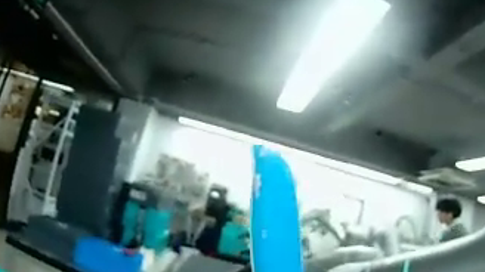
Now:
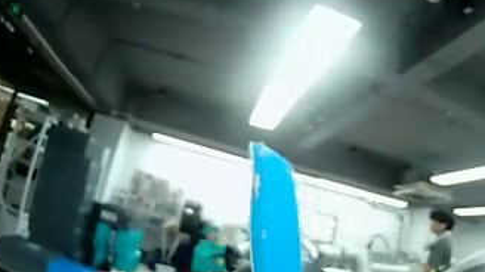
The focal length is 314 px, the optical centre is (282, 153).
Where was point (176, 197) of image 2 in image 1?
[202, 180]
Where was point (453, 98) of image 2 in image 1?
[479, 83]
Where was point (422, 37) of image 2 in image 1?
[448, 21]
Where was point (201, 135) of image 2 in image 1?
[228, 118]
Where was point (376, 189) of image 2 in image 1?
[401, 175]
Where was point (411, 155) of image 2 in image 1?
[437, 141]
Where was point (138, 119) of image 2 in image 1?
[164, 103]
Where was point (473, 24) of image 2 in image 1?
out of view
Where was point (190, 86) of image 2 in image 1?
[216, 70]
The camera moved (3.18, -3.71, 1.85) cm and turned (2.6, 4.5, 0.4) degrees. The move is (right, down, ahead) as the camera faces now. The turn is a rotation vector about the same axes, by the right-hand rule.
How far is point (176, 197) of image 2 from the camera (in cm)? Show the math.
Same point in image 1: (202, 180)
Lens distortion: too large to triangulate
Estimated depth: about 503.5 cm
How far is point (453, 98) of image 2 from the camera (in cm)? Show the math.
Same point in image 1: (479, 83)
Lens distortion: too large to triangulate
Estimated depth: about 273.0 cm
